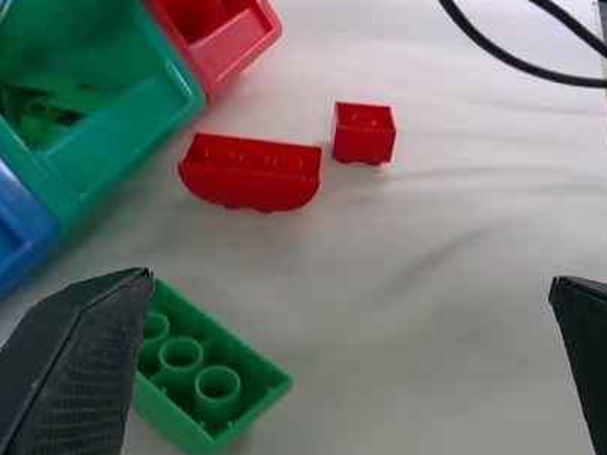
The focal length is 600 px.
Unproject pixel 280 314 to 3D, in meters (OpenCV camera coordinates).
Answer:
(-0.009, 0.033, 0.227)

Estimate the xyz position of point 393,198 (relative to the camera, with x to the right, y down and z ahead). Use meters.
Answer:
(0.045, -0.014, 0.297)

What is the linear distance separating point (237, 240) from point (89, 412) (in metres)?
0.191

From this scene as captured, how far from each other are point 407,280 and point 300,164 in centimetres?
7.1

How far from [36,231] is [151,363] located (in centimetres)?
6.0

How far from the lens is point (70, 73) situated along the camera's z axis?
0.316m

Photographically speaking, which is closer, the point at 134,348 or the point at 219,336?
the point at 134,348

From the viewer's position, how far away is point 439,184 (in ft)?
1.018

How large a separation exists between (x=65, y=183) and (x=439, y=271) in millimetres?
153

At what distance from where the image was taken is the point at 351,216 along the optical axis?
283 millimetres

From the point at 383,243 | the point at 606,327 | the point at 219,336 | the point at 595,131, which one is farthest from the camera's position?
the point at 595,131

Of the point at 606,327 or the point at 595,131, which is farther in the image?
the point at 595,131

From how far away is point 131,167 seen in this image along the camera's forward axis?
0.813ft

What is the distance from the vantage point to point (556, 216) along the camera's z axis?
29.6cm

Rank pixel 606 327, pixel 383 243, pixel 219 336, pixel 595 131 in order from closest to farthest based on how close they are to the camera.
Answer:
pixel 606 327 < pixel 219 336 < pixel 383 243 < pixel 595 131

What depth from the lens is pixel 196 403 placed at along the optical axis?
170 mm

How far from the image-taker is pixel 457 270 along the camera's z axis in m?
0.256

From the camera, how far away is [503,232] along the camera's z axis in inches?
11.08

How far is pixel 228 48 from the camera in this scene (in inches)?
13.44

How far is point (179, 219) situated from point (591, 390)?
0.693 ft

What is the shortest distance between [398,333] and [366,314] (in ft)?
0.049

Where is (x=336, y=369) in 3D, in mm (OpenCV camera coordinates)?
(11, 50, 206)

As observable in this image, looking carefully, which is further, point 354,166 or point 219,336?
point 354,166
